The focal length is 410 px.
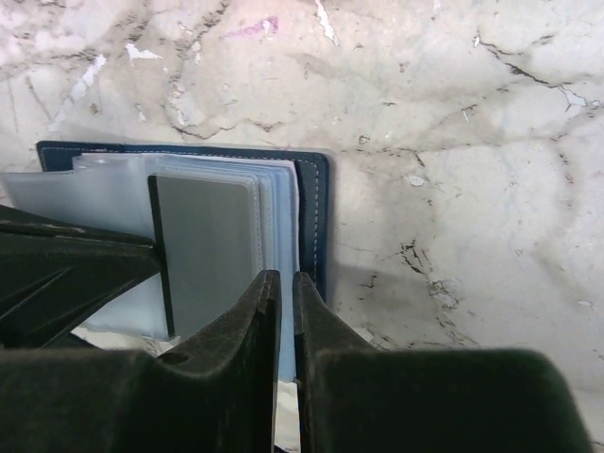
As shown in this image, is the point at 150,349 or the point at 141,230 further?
the point at 150,349

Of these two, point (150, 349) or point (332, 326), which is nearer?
point (332, 326)

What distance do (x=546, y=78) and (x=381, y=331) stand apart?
0.104 meters

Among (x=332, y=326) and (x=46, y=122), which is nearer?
(x=332, y=326)

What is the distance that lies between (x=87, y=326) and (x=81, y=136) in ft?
0.359

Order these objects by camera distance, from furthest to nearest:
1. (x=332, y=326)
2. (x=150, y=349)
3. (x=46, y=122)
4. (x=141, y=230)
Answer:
1. (x=150, y=349)
2. (x=46, y=122)
3. (x=141, y=230)
4. (x=332, y=326)

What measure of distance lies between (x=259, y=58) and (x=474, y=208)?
9.5cm

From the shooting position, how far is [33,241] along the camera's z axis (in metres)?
0.162

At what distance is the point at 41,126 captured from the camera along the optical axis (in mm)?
219

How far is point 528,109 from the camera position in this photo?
122 millimetres

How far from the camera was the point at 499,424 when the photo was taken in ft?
0.098

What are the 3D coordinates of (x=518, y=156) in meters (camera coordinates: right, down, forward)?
(0.067, -0.022, 0.126)

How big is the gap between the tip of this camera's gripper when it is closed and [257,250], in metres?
0.025

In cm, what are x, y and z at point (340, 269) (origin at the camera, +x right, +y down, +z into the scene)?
(1.5, 1.7, 16.4)

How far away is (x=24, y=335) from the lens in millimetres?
176

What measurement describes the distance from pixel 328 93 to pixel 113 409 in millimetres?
132

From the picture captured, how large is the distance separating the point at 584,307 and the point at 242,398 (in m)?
0.115

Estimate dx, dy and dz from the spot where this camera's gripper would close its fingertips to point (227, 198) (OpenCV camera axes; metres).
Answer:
(-0.024, -0.031, 0.016)

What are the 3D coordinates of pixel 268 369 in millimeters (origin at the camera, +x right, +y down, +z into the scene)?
(-10, 43, 123)

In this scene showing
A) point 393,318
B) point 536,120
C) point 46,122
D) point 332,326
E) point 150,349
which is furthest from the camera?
point 150,349

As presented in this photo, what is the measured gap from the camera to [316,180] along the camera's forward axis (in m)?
0.155

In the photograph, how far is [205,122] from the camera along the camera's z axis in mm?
173

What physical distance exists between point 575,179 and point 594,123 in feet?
0.054

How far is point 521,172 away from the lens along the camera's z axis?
0.418ft

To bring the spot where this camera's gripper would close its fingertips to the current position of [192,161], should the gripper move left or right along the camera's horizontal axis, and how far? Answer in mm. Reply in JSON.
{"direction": "left", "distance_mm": 41}

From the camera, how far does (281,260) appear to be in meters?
0.168

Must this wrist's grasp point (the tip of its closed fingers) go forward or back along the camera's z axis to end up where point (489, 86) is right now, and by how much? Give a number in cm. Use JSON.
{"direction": "back", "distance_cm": 2.4}
